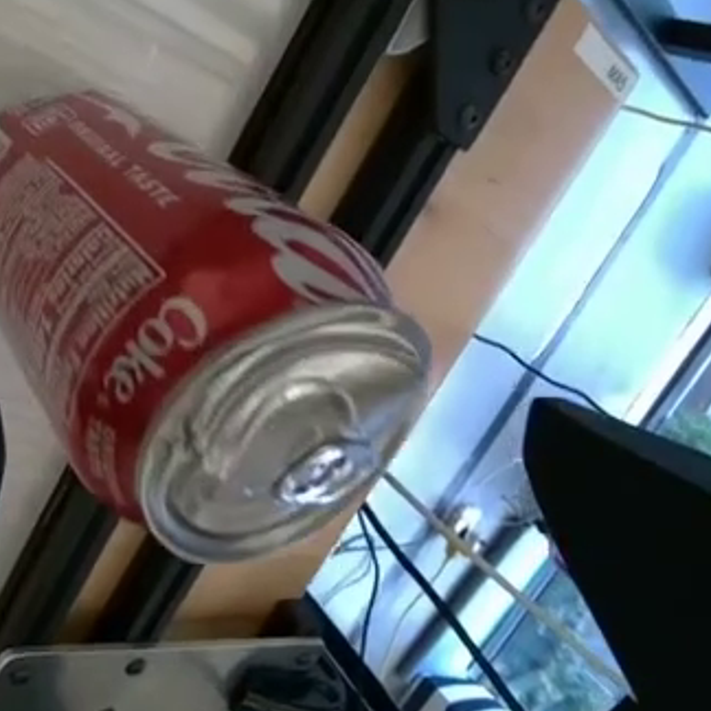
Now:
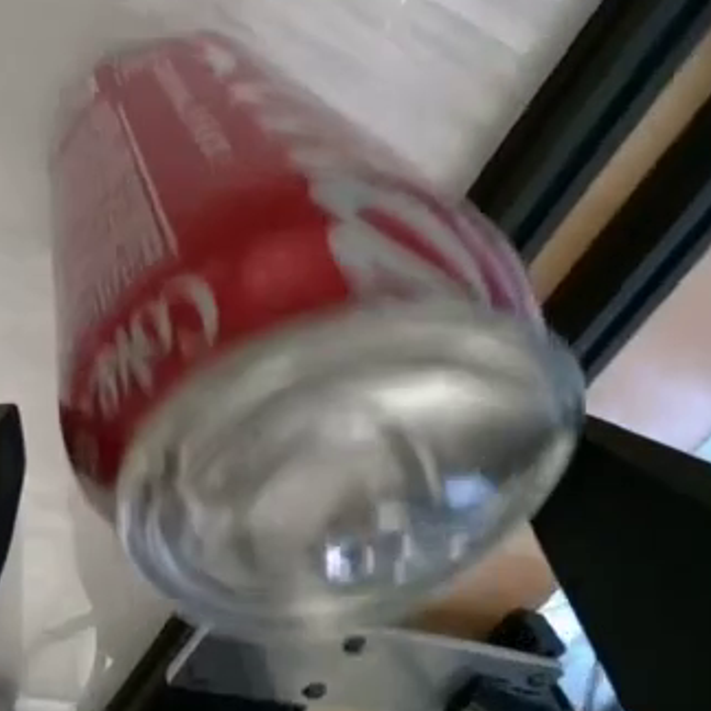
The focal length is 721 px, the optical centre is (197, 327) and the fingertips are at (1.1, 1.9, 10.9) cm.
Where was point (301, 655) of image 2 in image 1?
[92, 682]
